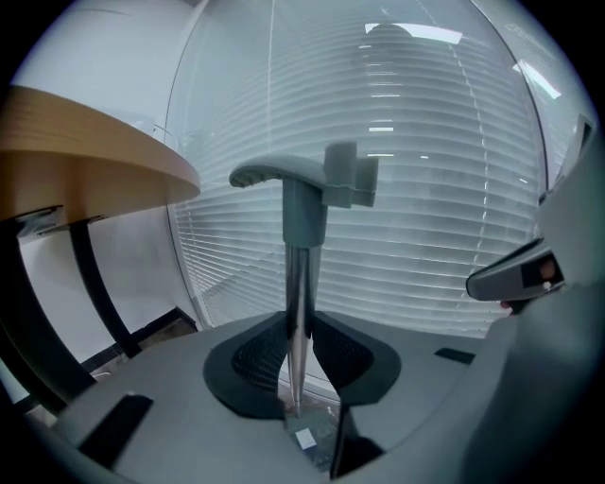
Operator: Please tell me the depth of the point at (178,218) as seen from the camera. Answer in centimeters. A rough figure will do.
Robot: The camera is 44 cm from the point at (178,218).
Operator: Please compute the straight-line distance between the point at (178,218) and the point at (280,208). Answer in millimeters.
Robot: They're about 462 mm apart.
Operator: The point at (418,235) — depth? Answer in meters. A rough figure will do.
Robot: I'd estimate 0.18 m.
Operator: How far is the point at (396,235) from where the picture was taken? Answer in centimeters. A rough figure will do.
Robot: 20 cm from the camera.
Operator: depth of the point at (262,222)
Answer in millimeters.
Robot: That's 282 mm.
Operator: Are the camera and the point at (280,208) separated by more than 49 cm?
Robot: no
